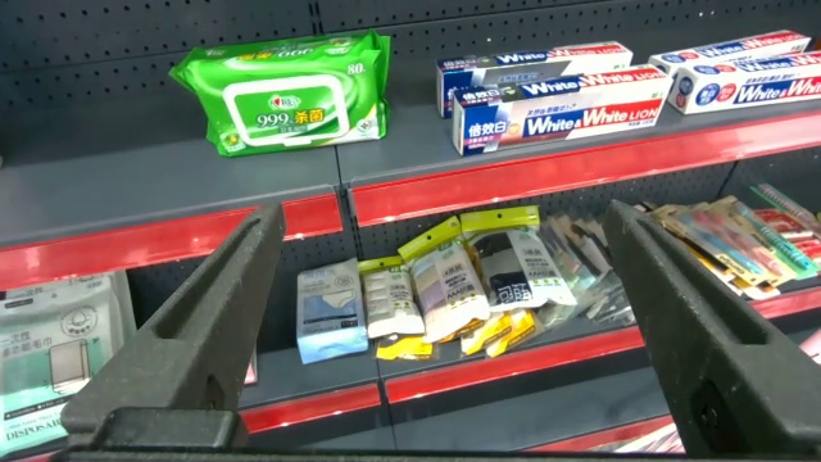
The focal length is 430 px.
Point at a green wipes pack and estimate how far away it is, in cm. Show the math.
Location: (289, 91)
Edges: (201, 104), (385, 84)
Apparent size = sqrt((385 - 201)^2 + (104 - 84)^2) = 185 px
True size: about 18.5 cm
Distance from the camera = focal length * true size / apparent size = 430 * 18.5 / 185 = 43.0 cm
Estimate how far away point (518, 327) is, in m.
0.694
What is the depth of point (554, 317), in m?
0.694
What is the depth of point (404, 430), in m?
0.953
